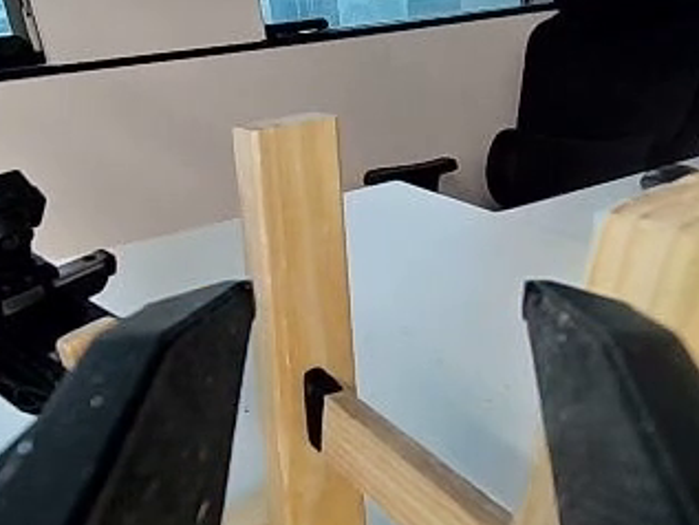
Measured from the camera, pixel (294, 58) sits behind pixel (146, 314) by 1372 mm.
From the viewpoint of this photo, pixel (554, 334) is 92 mm away.
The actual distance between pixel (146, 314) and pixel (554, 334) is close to 54 mm.
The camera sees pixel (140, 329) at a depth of 80 mm.
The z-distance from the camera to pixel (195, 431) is 82 mm.
